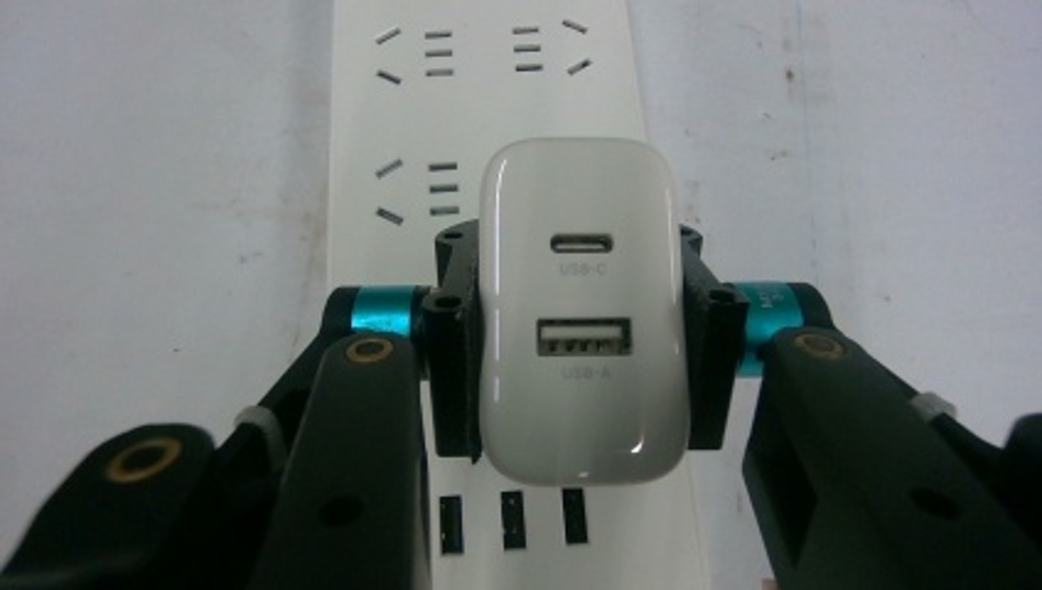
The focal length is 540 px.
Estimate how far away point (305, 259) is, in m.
0.166
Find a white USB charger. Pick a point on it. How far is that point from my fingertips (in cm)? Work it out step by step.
Where the fingertips would meet: pixel (562, 325), depth: about 11.2 cm
White USB charger: pixel (578, 315), depth: about 8.8 cm
Forward = object depth - fingertip depth = 8.8 - 11.2 = -2.4 cm
Right of the fingertips: about 0.1 cm
Down from the fingertips: about -0.3 cm
Total distance = sqrt(forward^2 + right^2 + down^2) = sqrt((-2.4)^2 + 0.1^2 + (-0.3)^2) = 2.4 cm
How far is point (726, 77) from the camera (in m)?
0.186
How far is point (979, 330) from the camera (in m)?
0.164
